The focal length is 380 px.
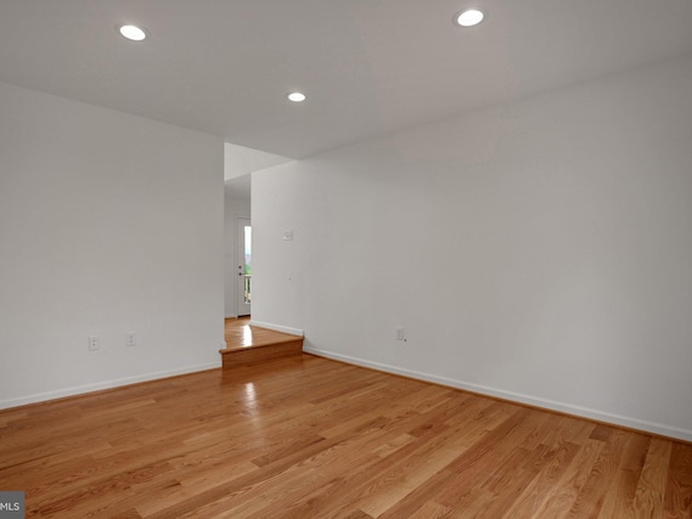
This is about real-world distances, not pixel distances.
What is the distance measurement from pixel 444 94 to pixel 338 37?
3.93ft

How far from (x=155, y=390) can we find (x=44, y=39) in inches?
110

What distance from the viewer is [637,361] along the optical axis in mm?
2786

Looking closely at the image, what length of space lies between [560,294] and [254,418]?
254cm

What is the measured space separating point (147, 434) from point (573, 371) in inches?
123

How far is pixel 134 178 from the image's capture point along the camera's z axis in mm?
3571

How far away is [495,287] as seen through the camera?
343 cm

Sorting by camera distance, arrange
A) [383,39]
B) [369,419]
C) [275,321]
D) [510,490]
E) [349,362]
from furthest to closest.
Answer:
1. [275,321]
2. [349,362]
3. [369,419]
4. [383,39]
5. [510,490]

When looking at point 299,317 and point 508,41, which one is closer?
point 508,41

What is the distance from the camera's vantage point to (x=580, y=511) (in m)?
1.86

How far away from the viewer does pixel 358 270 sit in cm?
450

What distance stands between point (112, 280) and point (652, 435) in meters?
4.40

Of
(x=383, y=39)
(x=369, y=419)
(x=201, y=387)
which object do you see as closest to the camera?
(x=383, y=39)

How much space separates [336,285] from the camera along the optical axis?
15.5ft

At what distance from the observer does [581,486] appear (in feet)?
6.77

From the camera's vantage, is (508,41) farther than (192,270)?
No

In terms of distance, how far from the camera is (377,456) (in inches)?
91.1

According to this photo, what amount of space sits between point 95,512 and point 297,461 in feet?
3.30

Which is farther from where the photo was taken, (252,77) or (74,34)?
(252,77)

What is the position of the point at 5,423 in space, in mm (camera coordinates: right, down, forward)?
(-2426, 1169, 2634)

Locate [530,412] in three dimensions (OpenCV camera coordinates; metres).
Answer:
(1.45, 1.21, 3.10)

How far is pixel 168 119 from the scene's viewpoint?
3.68 meters

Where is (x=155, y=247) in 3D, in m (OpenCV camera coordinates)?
(-1.89, -0.12, 3.72)
